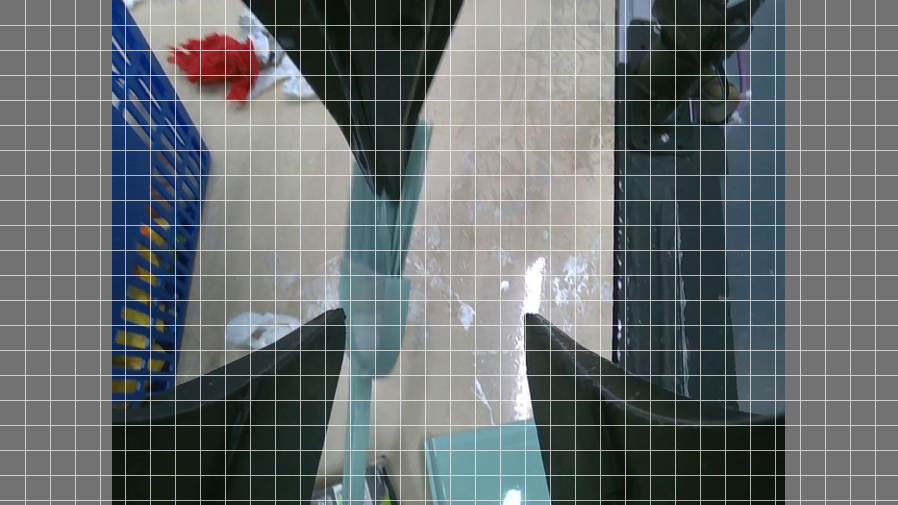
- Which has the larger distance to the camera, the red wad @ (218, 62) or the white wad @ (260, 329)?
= red wad
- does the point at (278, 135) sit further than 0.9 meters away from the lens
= no
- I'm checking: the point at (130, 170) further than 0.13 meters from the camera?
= yes
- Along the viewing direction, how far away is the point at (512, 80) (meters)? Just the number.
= 0.487
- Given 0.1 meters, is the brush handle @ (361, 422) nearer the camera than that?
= no
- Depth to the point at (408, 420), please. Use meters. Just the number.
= 0.350
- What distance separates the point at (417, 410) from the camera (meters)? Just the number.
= 0.353
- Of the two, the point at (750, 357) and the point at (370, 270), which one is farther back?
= point at (750, 357)
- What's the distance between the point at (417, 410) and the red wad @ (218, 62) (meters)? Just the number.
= 0.407
